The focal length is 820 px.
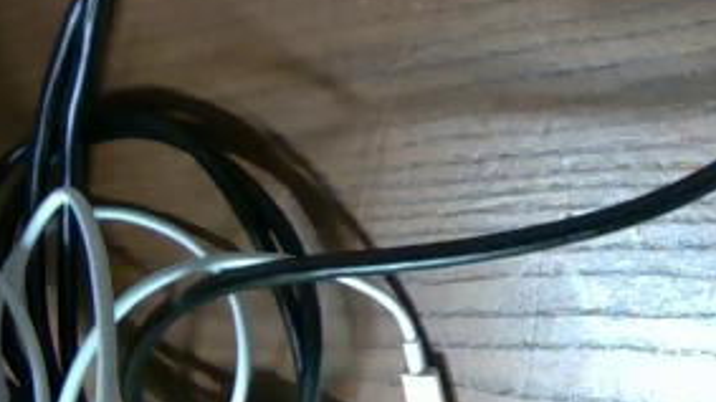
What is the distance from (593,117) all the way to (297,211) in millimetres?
74

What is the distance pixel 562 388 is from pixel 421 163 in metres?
0.061

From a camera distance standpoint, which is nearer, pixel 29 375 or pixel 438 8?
pixel 438 8

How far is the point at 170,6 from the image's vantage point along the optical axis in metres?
0.193

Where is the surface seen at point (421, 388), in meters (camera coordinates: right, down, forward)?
(0.016, 0.045, 0.197)

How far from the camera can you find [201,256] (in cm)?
20.9

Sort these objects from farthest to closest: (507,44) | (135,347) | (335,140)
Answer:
1. (135,347)
2. (335,140)
3. (507,44)

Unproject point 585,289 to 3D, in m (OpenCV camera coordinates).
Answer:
(0.049, 0.019, 0.171)

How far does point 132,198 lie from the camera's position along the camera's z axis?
0.719 ft

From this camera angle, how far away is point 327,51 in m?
0.180

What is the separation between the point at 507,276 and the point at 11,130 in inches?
5.28

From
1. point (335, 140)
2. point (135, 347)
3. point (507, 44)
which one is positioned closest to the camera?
point (507, 44)

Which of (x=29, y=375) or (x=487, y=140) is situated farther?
(x=29, y=375)

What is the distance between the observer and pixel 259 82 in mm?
190

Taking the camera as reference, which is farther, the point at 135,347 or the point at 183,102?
the point at 135,347

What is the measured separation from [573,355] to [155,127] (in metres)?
0.108

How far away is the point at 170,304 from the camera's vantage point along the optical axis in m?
0.209

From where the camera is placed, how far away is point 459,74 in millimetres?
167

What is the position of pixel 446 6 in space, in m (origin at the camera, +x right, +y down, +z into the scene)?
(0.018, -0.039, 0.164)

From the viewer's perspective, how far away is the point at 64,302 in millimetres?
227

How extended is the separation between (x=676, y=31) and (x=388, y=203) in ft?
0.240

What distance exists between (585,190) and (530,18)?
3.6cm

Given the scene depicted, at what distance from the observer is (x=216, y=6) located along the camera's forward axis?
188 millimetres
